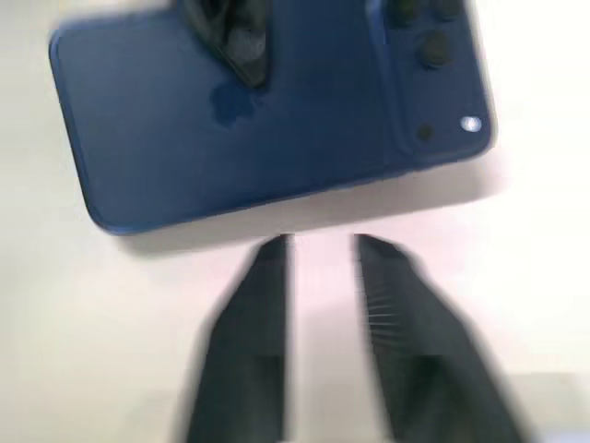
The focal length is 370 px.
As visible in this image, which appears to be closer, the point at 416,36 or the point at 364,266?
the point at 364,266

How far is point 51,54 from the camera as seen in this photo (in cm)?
13.3

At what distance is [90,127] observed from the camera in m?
0.131

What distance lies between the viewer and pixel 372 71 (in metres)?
0.134

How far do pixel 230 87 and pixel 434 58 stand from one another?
0.074 meters

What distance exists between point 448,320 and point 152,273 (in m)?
0.107

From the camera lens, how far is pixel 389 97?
135mm

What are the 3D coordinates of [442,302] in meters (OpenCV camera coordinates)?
(0.030, 0.016, 0.071)

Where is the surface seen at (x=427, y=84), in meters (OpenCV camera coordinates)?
(0.049, -0.049, 0.131)

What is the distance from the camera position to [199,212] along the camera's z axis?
13.2 centimetres

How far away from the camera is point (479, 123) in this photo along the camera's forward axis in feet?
0.430

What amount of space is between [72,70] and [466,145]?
0.486 feet

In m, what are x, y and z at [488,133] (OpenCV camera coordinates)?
(0.072, -0.032, 0.131)

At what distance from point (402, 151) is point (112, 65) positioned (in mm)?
112

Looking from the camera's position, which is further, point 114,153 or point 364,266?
point 114,153

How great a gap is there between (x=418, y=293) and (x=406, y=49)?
0.096 meters

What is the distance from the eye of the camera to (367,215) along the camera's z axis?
14.6cm

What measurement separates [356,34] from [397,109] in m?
0.031

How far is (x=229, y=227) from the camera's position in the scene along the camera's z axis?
0.142 m

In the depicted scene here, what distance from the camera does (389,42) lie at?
129mm
